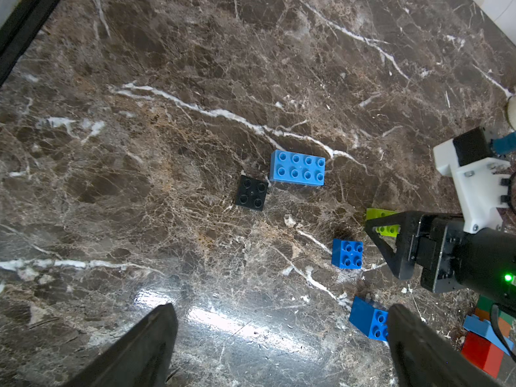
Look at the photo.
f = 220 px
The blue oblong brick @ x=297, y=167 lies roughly 7 in from the fingertips.
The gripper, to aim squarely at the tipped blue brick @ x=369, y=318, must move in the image down.
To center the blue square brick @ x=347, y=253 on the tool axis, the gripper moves 3 in right and 4 in down.
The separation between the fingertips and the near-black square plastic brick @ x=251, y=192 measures 6 in.
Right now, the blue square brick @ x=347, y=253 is 8 in from the gripper tips.
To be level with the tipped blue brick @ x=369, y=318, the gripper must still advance 4 in.
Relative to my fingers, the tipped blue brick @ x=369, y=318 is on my right.
